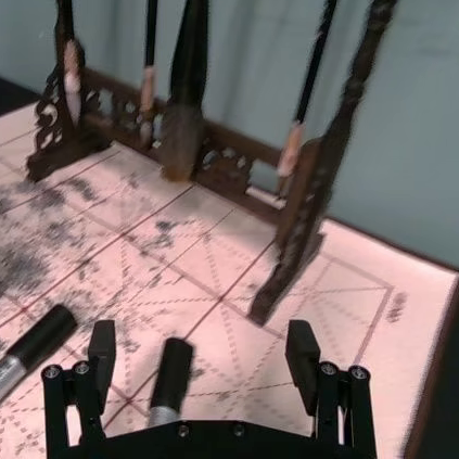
[request] With the gripper opened to 3 centimetres, will the cap @ [169, 366] fit between the fingers? True or false?
[reply] true
[request] How long do you think the cap @ [169, 366] is? (Unit: cm)
[reply] about 4.3 centimetres
